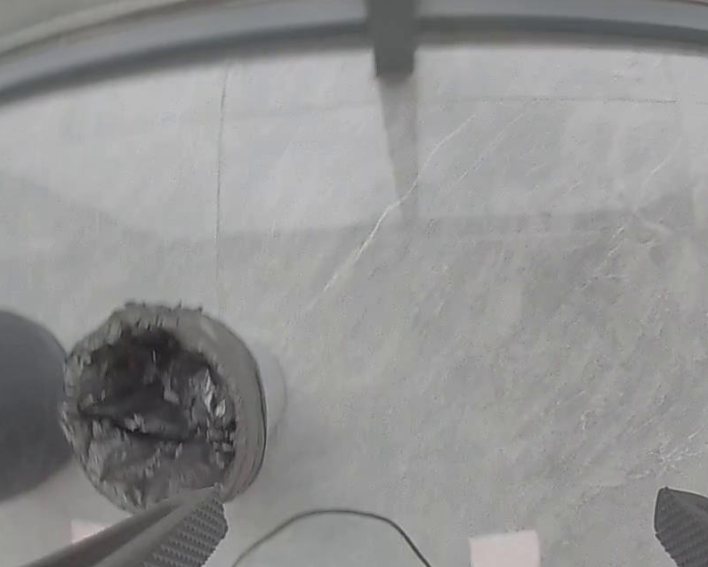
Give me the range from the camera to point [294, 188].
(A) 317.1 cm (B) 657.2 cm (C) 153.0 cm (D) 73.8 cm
D

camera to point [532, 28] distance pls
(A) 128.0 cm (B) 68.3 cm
B

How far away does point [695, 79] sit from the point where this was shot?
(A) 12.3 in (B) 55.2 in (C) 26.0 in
C

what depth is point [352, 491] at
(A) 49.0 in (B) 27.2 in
B

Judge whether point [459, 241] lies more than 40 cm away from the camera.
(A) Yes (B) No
A

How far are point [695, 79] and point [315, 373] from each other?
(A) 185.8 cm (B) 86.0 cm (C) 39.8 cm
B

